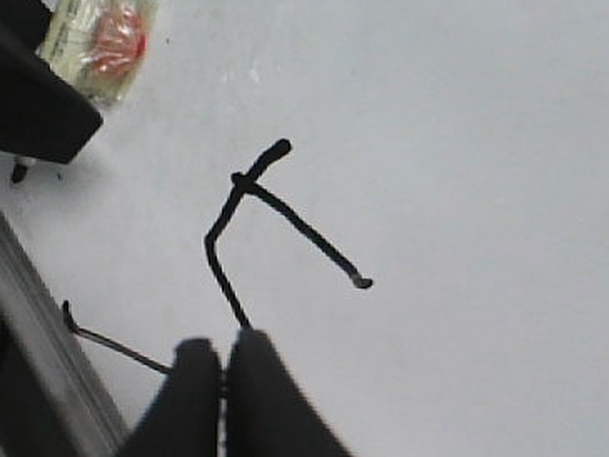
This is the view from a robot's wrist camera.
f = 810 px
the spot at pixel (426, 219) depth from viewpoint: 0.262 metres
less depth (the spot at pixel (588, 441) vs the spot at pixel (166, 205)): the spot at pixel (588, 441)
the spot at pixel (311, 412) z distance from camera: 0.092 metres
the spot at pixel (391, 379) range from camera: 0.261 metres
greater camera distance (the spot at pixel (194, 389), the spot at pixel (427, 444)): the spot at pixel (427, 444)
